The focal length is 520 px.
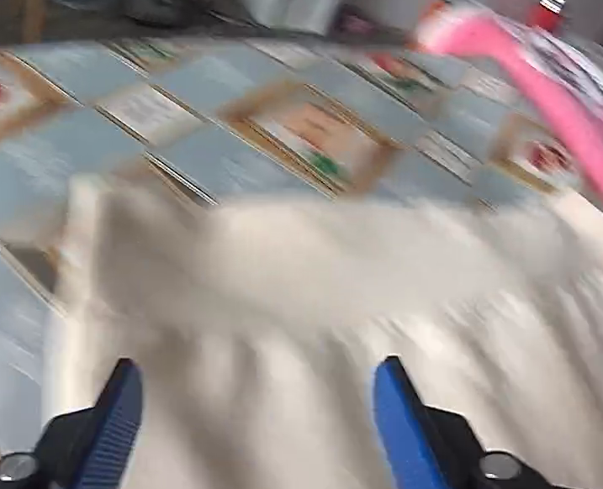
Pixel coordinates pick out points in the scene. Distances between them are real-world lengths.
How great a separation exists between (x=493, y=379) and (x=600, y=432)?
0.10 meters

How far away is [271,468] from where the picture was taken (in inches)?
8.15

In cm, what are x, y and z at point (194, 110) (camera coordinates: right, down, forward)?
(-8.8, -11.2, 41.4)

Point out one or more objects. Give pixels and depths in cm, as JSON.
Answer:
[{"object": "fruit-patterned tablecloth", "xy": [106, 145], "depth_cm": 34.9}, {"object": "cream garment", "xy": [341, 381], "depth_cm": 25.2}]

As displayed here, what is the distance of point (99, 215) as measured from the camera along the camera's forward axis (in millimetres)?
259

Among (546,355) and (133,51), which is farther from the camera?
(133,51)

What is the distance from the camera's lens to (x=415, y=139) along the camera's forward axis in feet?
1.67

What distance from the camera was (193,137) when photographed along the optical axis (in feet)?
1.28

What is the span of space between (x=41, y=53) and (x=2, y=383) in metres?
0.32

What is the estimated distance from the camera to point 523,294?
344 millimetres

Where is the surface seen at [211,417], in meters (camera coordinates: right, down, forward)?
(-0.038, 0.075, 0.212)

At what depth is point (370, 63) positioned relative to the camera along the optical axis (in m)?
0.60

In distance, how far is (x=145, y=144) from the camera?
1.195 ft

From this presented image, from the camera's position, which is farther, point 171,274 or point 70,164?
point 70,164

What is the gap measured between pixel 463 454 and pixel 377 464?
160 millimetres

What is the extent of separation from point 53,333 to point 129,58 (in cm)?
29.9

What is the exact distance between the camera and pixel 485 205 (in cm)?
47.2

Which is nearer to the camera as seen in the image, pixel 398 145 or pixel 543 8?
pixel 398 145
